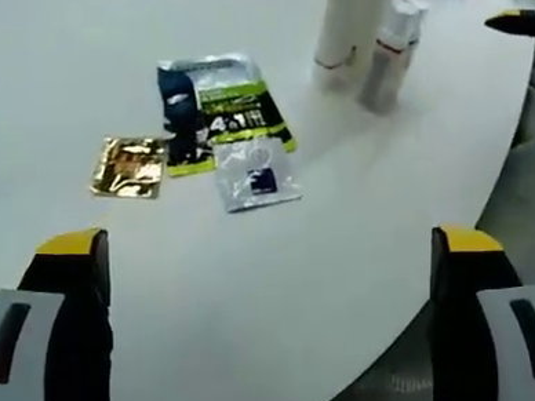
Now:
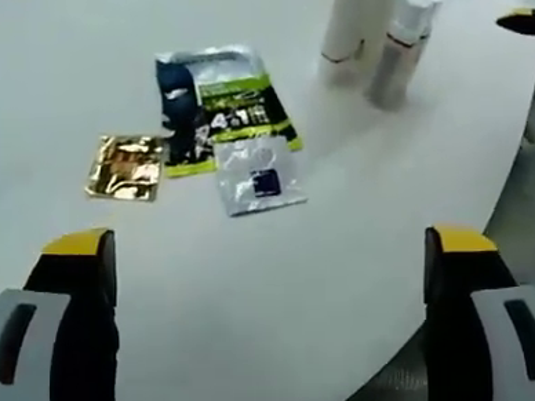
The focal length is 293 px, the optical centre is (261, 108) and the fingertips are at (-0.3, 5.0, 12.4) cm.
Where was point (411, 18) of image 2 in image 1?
[399, 24]
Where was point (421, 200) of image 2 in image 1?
[413, 201]
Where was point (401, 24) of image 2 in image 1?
[390, 30]
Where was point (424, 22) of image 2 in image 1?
[411, 28]
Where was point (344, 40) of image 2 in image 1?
[336, 47]
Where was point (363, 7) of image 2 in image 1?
[353, 16]
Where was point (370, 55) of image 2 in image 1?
[361, 61]
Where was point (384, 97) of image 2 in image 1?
[375, 101]
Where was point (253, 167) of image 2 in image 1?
[250, 166]
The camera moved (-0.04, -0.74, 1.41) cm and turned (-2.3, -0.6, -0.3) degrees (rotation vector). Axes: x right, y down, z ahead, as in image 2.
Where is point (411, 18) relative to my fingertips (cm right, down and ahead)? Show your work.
Same point in image 1: (399, 24)
Lens distortion: too large to triangulate
Estimated depth ≈ 22.1 cm
Right of the camera ≈ 13.0 cm
Down from the camera ≈ -7.8 cm
From the fingertips = (right, down, depth) - fingertips = (13.0, -7.8, 22.1) - (-0.3, 5.0, 12.4) = (13.3, -12.8, 9.7) cm
Between the fingers? no
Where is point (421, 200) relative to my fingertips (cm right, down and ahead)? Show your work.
Same point in image 1: (413, 201)
Lens distortion: too large to triangulate
Estimated depth ≈ 22.0 cm
Right of the camera ≈ 14.1 cm
Down from the camera ≈ 8.1 cm
From the fingertips = (right, down, depth) - fingertips = (14.1, 8.1, 22.0) - (-0.3, 5.0, 12.4) = (14.4, 3.1, 9.6) cm
Between the fingers? no
